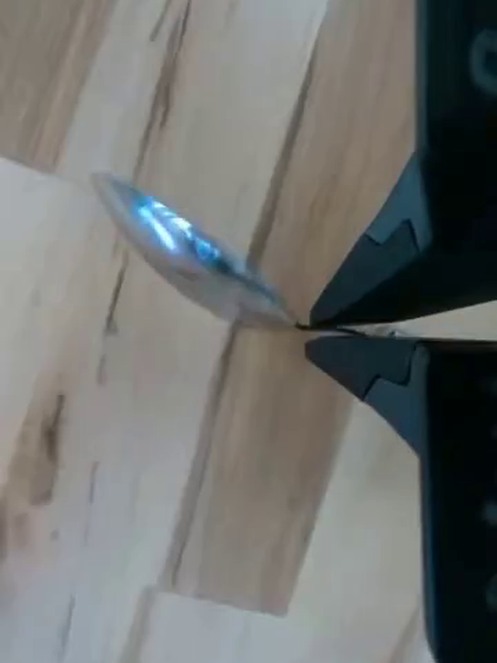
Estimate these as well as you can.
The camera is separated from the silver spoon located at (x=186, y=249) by 0.123 m.
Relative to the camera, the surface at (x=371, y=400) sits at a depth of 0.071 m.
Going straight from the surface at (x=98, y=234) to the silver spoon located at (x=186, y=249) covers 0.023 m.
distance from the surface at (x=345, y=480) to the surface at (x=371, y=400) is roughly 0.069 m
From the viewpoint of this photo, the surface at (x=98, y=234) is 0.119 m away.
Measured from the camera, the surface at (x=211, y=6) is 0.125 m away.
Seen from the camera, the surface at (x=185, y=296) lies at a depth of 0.123 m.
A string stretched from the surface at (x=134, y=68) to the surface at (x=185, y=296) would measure 0.060 m.
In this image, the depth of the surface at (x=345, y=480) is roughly 0.130 m.
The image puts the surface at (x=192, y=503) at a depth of 0.122 m.
